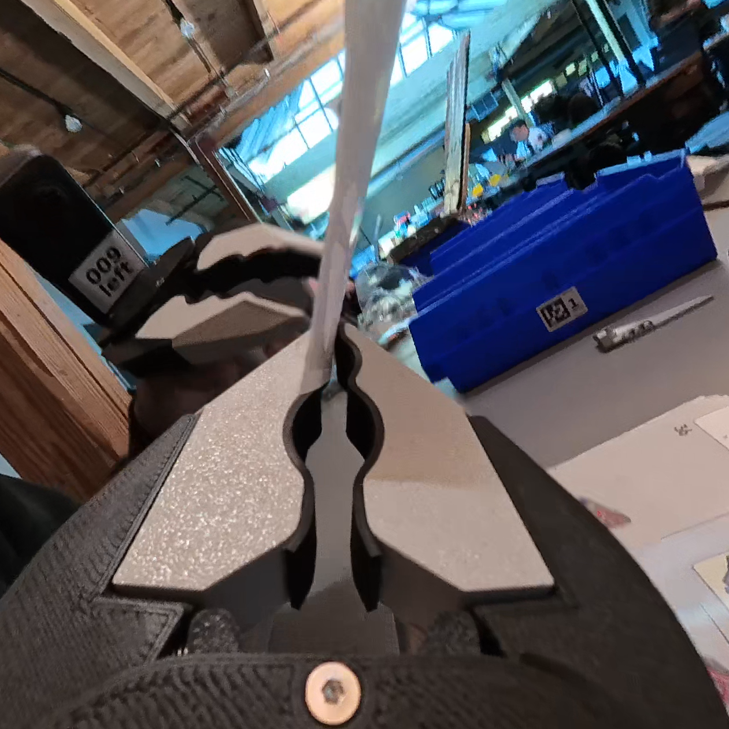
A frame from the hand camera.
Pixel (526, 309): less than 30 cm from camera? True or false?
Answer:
false
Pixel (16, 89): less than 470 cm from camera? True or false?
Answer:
true
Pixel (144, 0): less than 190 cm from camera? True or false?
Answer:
false
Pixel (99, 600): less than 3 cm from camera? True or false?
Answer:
false
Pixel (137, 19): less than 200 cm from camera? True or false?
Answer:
false
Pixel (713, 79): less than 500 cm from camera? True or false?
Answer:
true
